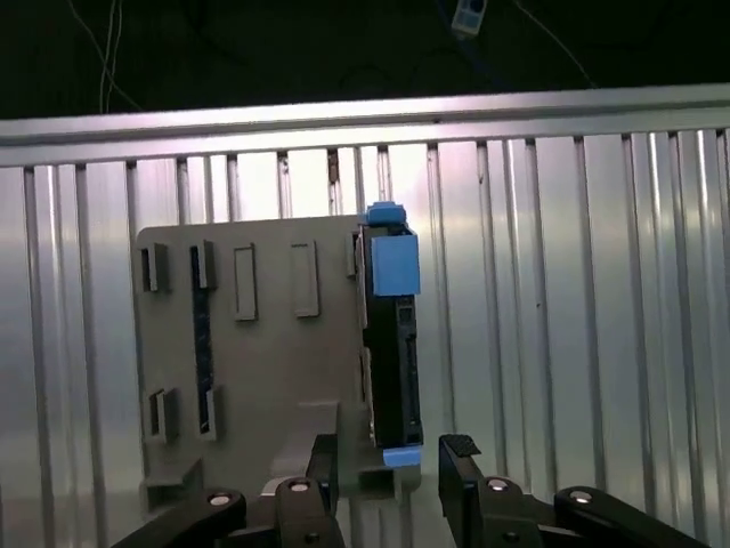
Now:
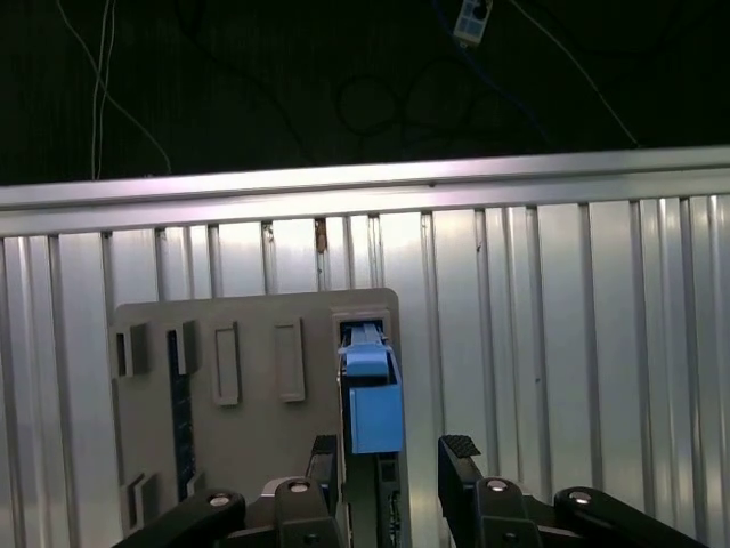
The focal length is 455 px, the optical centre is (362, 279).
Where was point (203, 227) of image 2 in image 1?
[222, 157]
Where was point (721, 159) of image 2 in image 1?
[706, 96]
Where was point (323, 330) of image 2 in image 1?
[336, 250]
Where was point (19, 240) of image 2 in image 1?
[49, 168]
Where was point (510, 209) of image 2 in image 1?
[510, 142]
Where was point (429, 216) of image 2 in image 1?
[435, 149]
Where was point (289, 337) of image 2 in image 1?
[304, 255]
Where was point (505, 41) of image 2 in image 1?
[502, 34]
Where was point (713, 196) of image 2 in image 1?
[700, 131]
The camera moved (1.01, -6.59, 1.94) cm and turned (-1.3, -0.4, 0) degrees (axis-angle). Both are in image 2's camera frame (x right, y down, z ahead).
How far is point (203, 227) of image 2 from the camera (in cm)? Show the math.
In image 1: (222, 157)
Lens distortion: small
Without the rotation = (222, 157) rotated by (1.3, 0.4, 0) degrees = (225, 146)
Shift in y = 146 - 227 = -81 px
Pixels from centre = 146 - 279 = -133 px
Depth = (focal length * move down - pixels from centre * move ahead) / shift = (455 * (-6.59) - (-133) * 1.94) / (-81) = (-2998.45 - (-258.02)) / (-81) = -2740.43 / (-81) = 33.8 cm
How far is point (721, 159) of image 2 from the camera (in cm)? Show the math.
In image 1: (706, 96)
Lens distortion: small
Without the rotation = (706, 96) rotated by (1.3, 0.4, 0) degrees = (714, 83)
Shift in y = 83 - 159 = -76 px
Pixels from centre = 83 - 279 = -196 px
Depth = (focal length * move down - pixels from centre * move ahead) / shift = (455 * (-6.59) - (-196) * 1.94) / (-76) = (-2998.45 - (-380.24)) / (-76) = -2618.21 / (-76) = 34.5 cm
